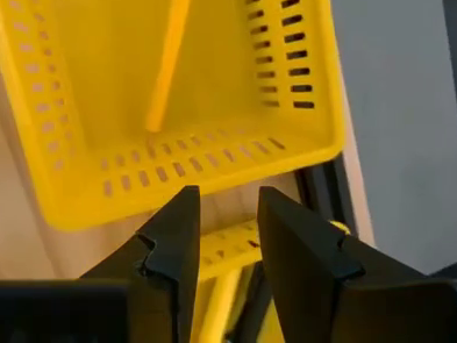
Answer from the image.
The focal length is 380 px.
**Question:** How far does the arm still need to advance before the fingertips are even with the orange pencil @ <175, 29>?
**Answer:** 8.8 centimeters

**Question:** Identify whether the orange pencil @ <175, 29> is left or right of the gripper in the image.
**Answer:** left

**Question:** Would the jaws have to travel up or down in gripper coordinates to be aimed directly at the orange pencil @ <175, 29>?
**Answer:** up

